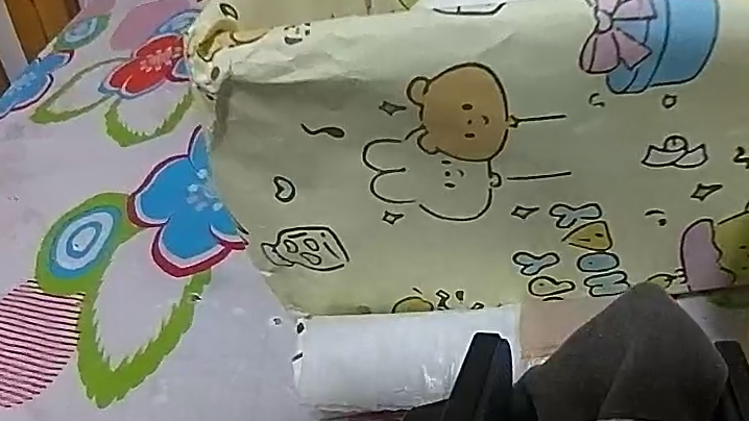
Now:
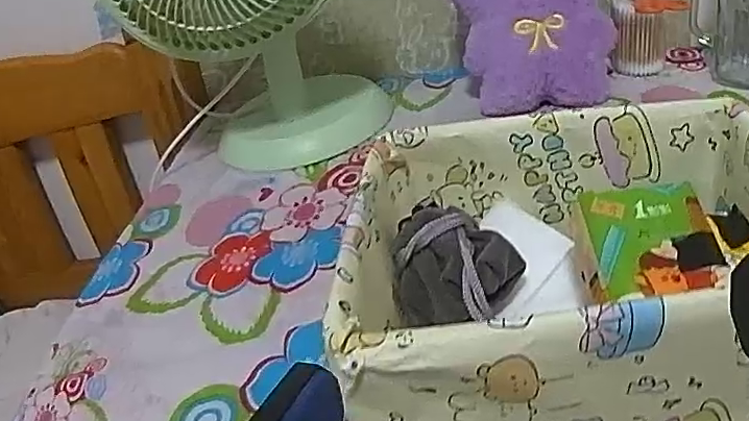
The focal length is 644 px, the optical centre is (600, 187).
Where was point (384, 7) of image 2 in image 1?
out of view
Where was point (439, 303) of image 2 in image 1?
hidden
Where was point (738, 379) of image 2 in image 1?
out of view
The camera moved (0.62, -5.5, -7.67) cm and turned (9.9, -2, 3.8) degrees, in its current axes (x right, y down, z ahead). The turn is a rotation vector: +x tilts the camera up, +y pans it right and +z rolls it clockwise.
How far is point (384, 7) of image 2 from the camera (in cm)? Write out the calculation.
In image 1: out of view, so can't triangulate
Estimated depth ≈ 63.6 cm
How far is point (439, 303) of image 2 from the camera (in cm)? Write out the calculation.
In image 1: hidden, so can't triangulate
Estimated depth ≈ 27.2 cm
